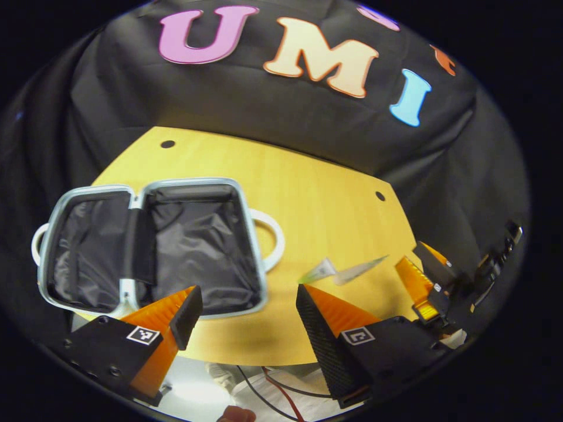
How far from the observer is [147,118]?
1.717 feet

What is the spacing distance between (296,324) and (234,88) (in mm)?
746

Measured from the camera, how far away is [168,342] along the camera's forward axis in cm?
5.8

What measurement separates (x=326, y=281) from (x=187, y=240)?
33.0cm

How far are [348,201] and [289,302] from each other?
17.10 inches

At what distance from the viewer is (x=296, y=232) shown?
472 millimetres

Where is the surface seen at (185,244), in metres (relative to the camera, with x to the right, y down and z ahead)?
(-0.192, 0.078, 0.335)

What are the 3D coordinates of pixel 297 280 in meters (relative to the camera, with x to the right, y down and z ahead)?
(0.038, 0.171, 0.385)

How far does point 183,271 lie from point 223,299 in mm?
98

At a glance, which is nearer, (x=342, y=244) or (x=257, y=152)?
(x=342, y=244)

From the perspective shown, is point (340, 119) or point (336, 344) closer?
point (336, 344)

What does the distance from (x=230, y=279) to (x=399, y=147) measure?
0.828 m

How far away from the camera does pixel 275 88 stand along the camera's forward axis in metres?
0.480

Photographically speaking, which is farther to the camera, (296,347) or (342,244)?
(342,244)

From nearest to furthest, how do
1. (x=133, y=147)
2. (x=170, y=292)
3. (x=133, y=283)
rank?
1. (x=133, y=283)
2. (x=170, y=292)
3. (x=133, y=147)

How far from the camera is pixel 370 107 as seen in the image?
0.520 meters

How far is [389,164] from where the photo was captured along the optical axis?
29.00 inches

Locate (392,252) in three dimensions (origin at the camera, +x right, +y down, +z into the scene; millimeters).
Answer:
(384, 152, 545)

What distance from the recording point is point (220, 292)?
30.6cm

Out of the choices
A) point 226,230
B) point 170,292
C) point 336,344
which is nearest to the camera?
point 336,344

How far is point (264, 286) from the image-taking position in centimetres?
29.2

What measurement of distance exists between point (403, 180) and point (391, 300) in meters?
0.682

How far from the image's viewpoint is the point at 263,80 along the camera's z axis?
1.477 ft
